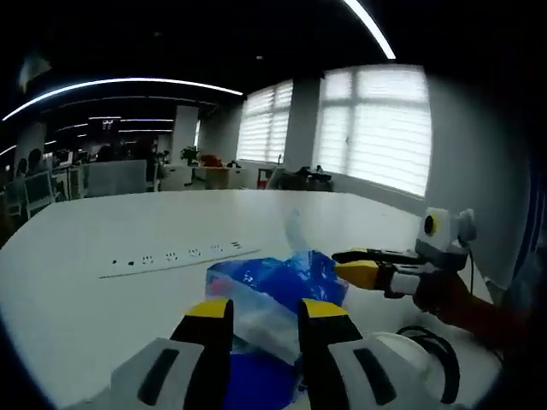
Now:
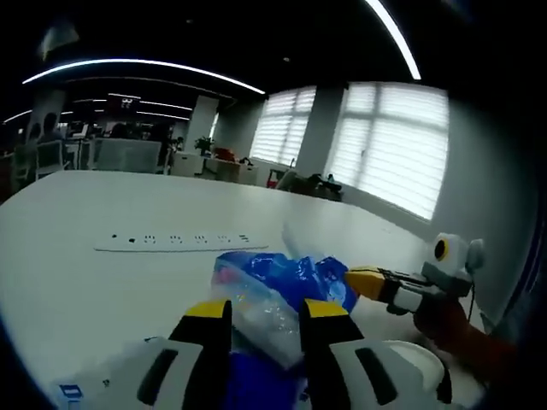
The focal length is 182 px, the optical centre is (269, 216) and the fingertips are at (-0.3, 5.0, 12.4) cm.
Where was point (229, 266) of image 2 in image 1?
[220, 277]
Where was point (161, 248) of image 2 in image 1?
[158, 266]
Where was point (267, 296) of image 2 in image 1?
[260, 301]
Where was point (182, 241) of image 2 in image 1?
[177, 257]
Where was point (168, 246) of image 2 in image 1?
[165, 264]
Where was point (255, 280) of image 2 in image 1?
[247, 287]
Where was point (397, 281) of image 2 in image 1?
[391, 266]
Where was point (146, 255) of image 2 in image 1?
[144, 276]
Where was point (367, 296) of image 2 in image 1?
[363, 287]
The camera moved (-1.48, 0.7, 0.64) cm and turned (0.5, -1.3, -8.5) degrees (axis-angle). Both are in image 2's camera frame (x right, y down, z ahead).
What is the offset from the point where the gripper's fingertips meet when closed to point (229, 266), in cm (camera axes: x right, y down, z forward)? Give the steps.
In image 1: (220, 277)
Lens distortion: too large to triangulate
Estimated depth ≈ 14.6 cm
Right of the camera ≈ -3.4 cm
Down from the camera ≈ 4.3 cm
Offset = (right, down, depth) − fingertips = (-3.4, 4.3, 14.6) − (-0.3, 5.0, 12.4) = (-3.1, -0.7, 2.2) cm
Between the fingers? no
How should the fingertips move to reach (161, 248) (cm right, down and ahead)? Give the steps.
In image 1: (158, 266)
Lens distortion: too large to triangulate
Estimated depth ≈ 23.1 cm
Right of the camera ≈ -15.9 cm
Down from the camera ≈ 4.7 cm
Offset = (right, down, depth) − fingertips = (-15.9, 4.7, 23.1) − (-0.3, 5.0, 12.4) = (-15.6, -0.3, 10.7) cm
Between the fingers? no
